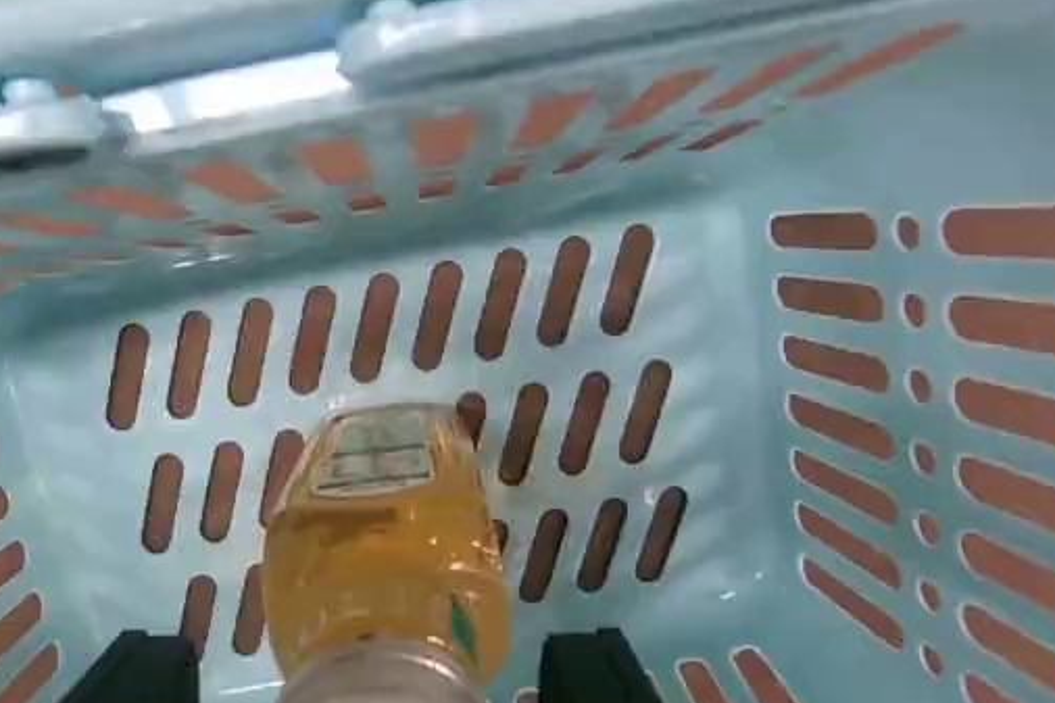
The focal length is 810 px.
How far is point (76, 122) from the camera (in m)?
0.10
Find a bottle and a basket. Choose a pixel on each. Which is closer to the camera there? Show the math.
Bottle: pixel (388, 599), depth ≈ 16.5 cm
Basket: pixel (718, 217), depth ≈ 26.6 cm
Comparison: 16.5 < 26.6
Closer to the camera: bottle
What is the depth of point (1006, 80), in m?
0.14
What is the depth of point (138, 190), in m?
0.13
